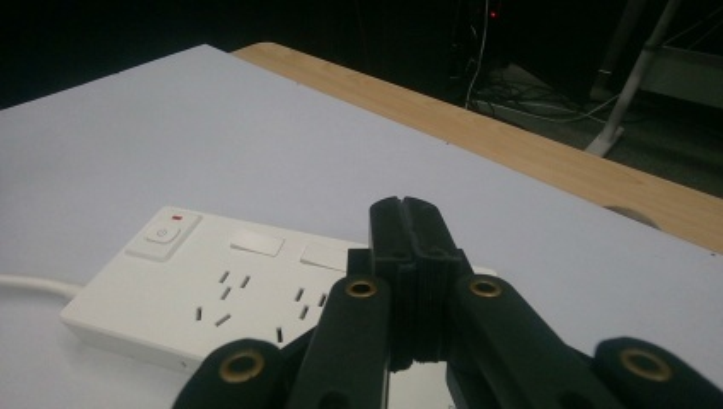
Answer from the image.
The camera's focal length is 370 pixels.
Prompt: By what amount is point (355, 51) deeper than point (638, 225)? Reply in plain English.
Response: By about 1104 mm.

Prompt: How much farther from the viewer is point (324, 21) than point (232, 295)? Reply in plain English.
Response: 1043 mm behind.

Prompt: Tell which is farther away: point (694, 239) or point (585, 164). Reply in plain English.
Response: Farther: point (585, 164)

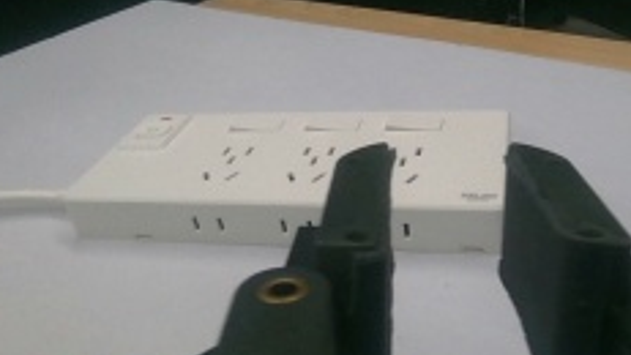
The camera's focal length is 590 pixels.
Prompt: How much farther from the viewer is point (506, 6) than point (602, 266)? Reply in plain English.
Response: 1805 mm behind.

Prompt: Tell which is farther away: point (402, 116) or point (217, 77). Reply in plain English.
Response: Farther: point (217, 77)

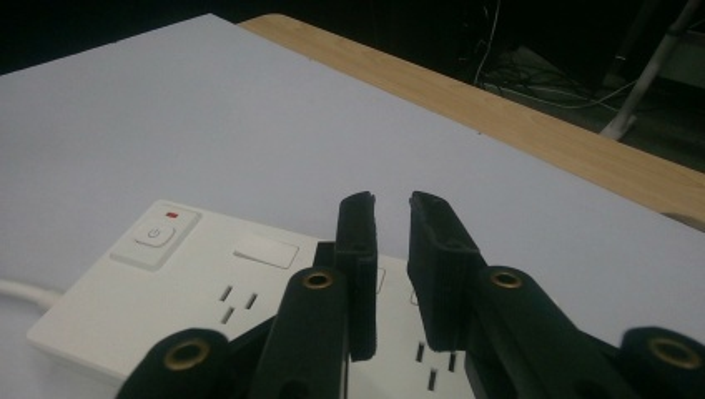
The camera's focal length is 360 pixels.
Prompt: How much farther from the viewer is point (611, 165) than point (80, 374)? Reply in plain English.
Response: 123 mm behind.

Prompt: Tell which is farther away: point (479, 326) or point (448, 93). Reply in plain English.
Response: Farther: point (448, 93)

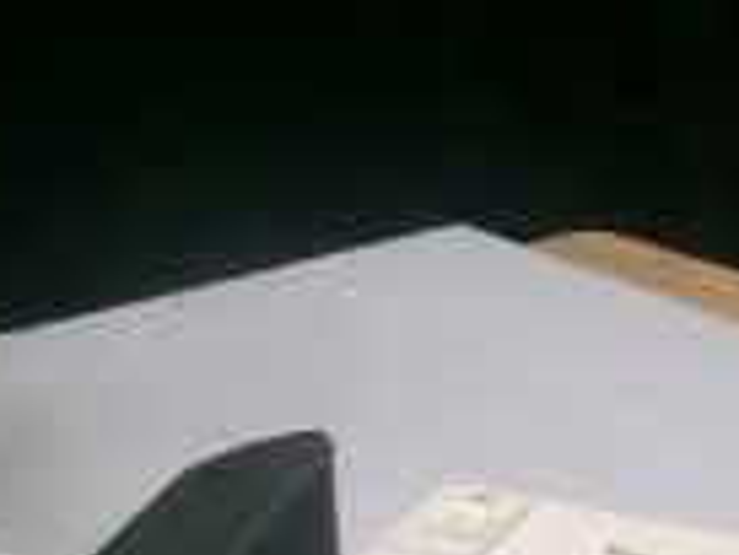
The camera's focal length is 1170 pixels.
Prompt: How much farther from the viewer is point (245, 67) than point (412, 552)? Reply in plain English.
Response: 586 mm behind.

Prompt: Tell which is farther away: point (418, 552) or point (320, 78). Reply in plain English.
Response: Farther: point (320, 78)

